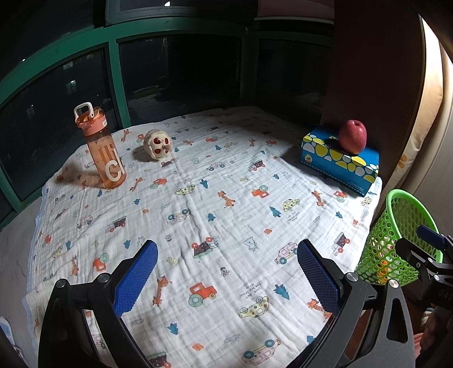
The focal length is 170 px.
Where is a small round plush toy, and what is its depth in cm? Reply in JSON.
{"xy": [157, 144], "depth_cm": 43.8}
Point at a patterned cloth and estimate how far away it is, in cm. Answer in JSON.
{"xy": [198, 198], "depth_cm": 37.0}
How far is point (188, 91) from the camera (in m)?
0.626
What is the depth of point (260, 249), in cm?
28.1
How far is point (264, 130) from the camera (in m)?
0.617
